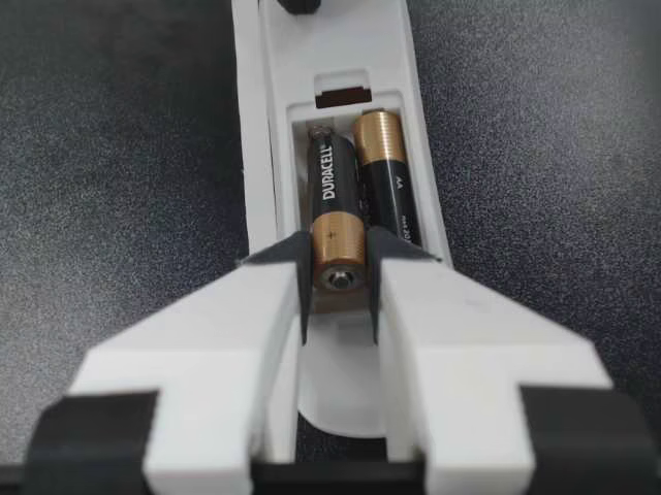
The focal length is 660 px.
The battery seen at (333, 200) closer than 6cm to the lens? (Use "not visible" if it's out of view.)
No.
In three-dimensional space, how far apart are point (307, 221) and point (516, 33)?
About 10.3cm.
